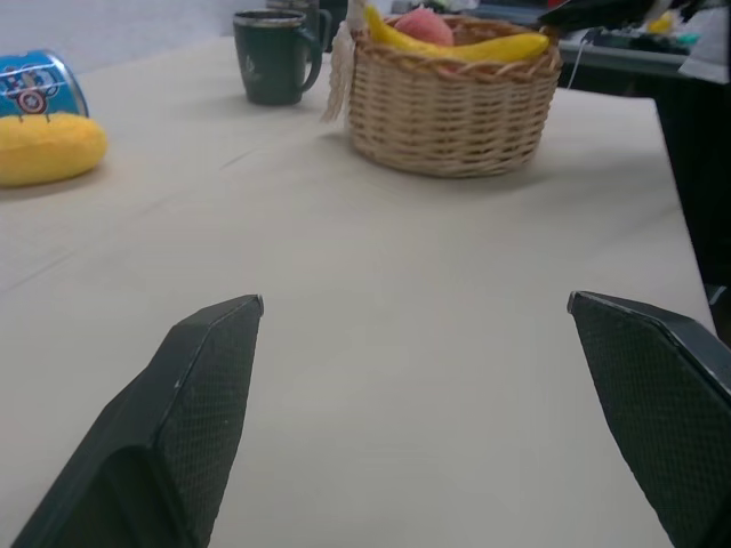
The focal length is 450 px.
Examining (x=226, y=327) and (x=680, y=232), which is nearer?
(x=226, y=327)

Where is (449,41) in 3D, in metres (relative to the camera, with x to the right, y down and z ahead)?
(0.085, -0.239, 0.457)

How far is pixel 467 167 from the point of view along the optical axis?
0.387 meters

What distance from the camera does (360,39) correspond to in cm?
38.3

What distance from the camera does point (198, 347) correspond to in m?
0.070

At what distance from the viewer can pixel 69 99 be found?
0.388 metres

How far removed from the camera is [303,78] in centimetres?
53.9

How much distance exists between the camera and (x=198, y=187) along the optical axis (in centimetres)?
35.7

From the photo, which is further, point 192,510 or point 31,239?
point 31,239

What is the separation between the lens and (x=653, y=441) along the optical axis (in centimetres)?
7.4

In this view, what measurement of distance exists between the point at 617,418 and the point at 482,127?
1.059 feet

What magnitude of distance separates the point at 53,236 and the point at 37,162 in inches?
3.53

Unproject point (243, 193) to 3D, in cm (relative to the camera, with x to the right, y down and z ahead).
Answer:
(-9.6, -6.5, 35.5)

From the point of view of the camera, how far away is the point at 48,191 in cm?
33.9

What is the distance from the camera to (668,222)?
1.194 ft

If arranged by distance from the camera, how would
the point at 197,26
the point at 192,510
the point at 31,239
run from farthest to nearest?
the point at 197,26, the point at 31,239, the point at 192,510

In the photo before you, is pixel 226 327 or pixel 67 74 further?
pixel 67 74

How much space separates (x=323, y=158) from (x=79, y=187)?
0.650ft

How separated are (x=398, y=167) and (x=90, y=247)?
24.8 centimetres

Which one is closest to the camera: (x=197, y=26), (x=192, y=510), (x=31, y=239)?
(x=192, y=510)

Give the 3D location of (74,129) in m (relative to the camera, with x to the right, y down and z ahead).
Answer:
(-0.227, -0.115, 0.349)

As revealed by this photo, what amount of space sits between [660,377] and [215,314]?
0.076 m
